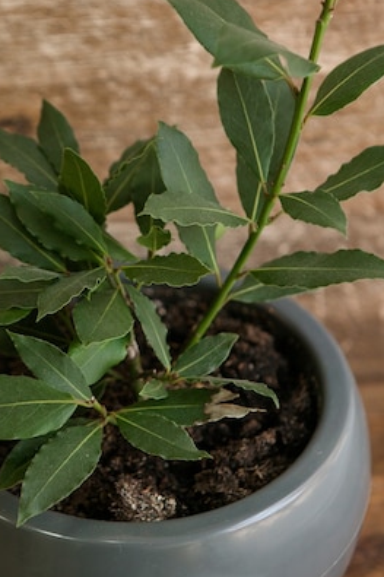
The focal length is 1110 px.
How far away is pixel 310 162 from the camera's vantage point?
1067 millimetres

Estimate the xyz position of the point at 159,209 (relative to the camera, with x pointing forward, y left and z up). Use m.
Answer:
(0.69, 0.02, 0.05)

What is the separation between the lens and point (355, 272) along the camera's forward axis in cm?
73

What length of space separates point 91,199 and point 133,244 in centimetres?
35

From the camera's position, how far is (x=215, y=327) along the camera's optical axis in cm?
88

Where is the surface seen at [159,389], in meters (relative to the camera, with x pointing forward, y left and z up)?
(0.74, 0.02, -0.07)

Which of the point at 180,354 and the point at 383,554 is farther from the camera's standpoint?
the point at 383,554

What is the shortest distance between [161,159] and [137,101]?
0.98 ft

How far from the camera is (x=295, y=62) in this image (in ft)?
1.93

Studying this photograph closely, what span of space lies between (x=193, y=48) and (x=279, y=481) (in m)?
0.43

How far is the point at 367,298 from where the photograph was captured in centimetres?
117

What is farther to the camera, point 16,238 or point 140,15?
point 140,15

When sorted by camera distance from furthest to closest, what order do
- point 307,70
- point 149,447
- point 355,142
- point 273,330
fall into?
point 355,142 > point 273,330 > point 149,447 > point 307,70

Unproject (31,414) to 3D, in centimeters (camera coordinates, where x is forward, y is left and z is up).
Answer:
(72, 10, -8)

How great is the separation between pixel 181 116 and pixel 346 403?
363 millimetres

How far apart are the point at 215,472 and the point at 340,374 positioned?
0.13m

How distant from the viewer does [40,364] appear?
72 centimetres

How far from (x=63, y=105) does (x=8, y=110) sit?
51mm

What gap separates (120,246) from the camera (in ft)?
2.51

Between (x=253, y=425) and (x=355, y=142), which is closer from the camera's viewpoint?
(x=253, y=425)

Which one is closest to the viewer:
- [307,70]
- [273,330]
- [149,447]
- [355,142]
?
[307,70]

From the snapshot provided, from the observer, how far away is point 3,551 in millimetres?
722

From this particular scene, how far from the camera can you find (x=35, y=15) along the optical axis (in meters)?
0.97
